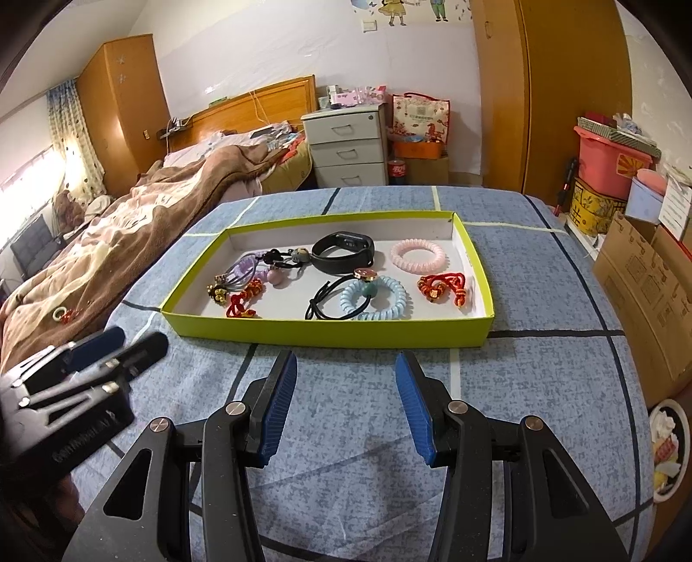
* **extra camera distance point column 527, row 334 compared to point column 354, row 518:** 6.5 cm.
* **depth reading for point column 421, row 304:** 21.1 cm.
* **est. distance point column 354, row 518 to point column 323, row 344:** 12.3 cm.
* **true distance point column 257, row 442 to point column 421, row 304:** 17.3 cm.
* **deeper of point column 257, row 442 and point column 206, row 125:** Point column 206, row 125.
